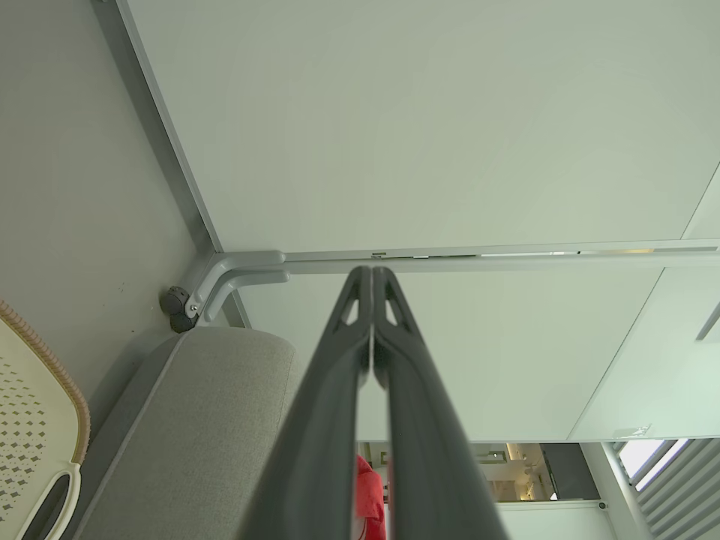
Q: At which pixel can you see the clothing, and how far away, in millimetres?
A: (369, 499), 581 mm
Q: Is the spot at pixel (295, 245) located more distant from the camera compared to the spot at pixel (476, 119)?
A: Yep.
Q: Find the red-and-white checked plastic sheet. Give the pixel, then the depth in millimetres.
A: Can't see any red-and-white checked plastic sheet.
